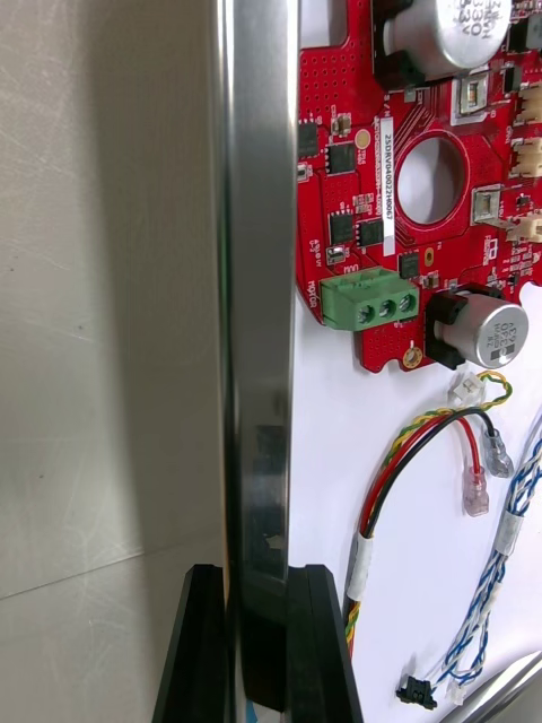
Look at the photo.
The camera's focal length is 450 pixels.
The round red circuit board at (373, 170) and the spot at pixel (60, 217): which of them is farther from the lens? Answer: The round red circuit board at (373, 170).
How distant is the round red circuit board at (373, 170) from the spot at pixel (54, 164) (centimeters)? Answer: 7.8 centimeters.
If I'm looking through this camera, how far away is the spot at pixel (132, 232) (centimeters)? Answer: 9.8 centimeters.
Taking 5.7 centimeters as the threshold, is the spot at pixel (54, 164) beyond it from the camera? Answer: Yes.
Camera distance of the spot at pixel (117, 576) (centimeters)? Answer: 12.4 centimeters.
